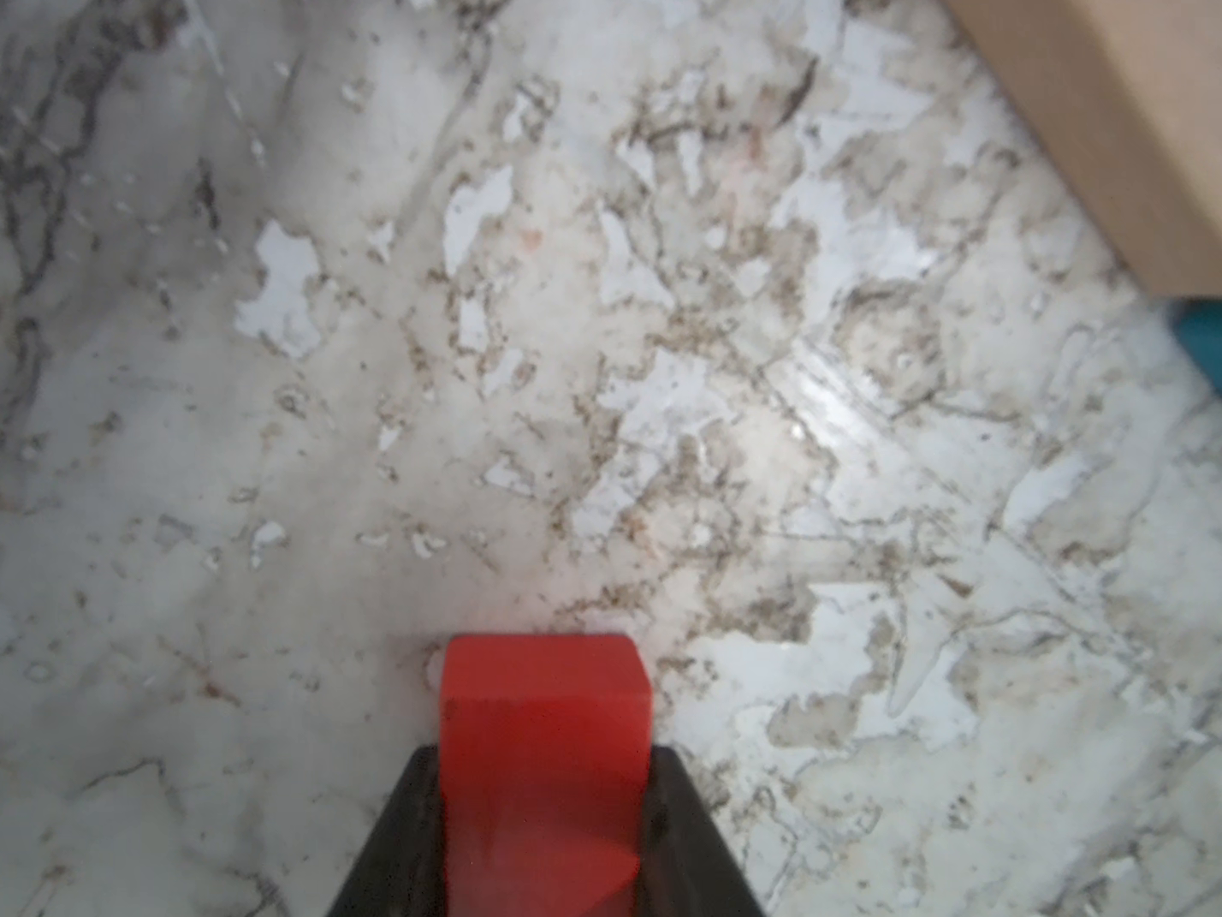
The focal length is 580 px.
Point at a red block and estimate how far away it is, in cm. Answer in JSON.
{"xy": [543, 700], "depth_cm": 7.8}
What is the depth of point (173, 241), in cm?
7.9
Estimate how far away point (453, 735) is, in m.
0.079
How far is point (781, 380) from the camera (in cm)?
8.6
